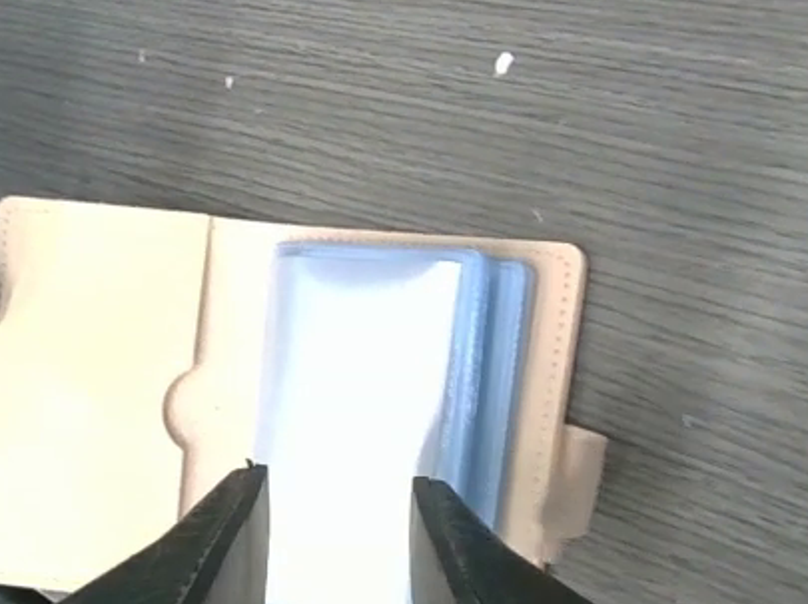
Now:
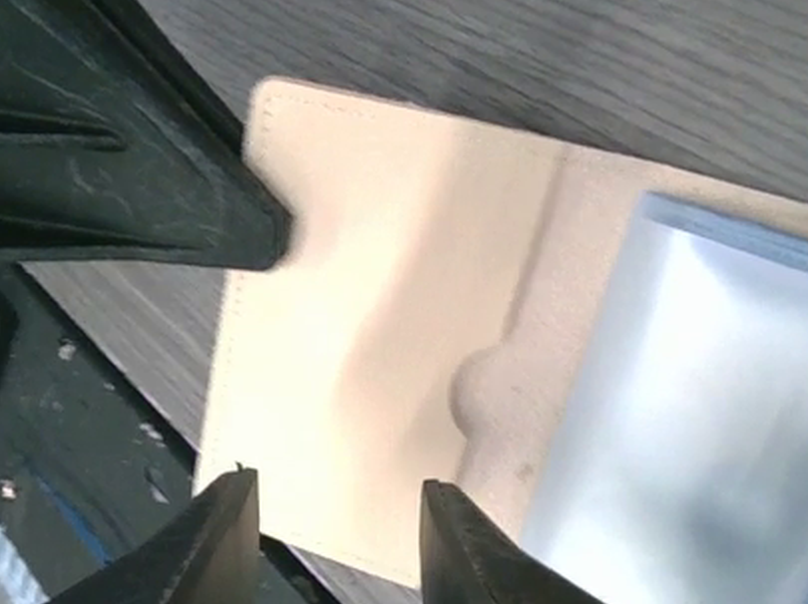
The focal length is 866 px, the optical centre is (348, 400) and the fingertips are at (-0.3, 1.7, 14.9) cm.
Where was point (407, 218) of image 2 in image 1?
[104, 279]
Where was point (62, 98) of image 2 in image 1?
out of view
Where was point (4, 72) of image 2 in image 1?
out of view
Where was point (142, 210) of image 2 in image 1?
out of view
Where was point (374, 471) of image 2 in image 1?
[116, 499]
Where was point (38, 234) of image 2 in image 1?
out of view
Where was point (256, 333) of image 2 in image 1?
[1, 395]
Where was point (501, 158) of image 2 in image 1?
[168, 231]
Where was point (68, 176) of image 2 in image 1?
out of view
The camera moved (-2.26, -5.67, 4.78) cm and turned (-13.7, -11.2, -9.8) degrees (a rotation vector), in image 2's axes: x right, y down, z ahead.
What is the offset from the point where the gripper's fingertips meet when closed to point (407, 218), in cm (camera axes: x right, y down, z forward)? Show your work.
Match in image 1: (104, 279)
Lens distortion: small
With the camera's turn undone = (104, 279) rotated by (13.7, 11.2, 9.8) degrees = (312, 37)
Shift in y = 37 − 218 = -181 px
Pixels from centre = 37 − 400 = -363 px
Depth = (focal length × move down − pixels from centre × move ahead) / shift = (866 × (-5.67) − (-363) × 4.78) / (-181) = (-4910.22 − (-1735.14)) / (-181) = -3175.08 / (-181) = 17.5 cm
Right of the camera = (x − centre x) × depth / focal length = (407 − 348) × 17.5 / 866 = 1.2 cm
Down from the camera = (y − centre y) × depth / focal length = (218 − 400) × 17.5 / 866 = -3.7 cm
Offset = (right, down, depth) − fingertips = (1.2, -3.7, 17.5) − (-0.3, 1.7, 14.9) = (1.5, -5.4, 2.6) cm
Would closing now pinch that exact spot? no
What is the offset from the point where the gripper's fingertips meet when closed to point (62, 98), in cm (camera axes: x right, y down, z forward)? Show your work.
Match in image 1: out of view, so can't triangulate
Estimated depth ≈ 15.3 cm
Right of the camera = (x − centre x) × depth / focal length = (62 − 348) × 15.3 / 866 = -5.1 cm
Down from the camera = (y − centre y) × depth / focal length = (98 − 400) × 15.3 / 866 = -5.3 cm
Offset = (right, down, depth) − fingertips = (-5.1, -5.3, 15.3) − (-0.3, 1.7, 14.9) = (-4.8, -7.0, 0.4) cm
Would closing now pinch that exact spot? no
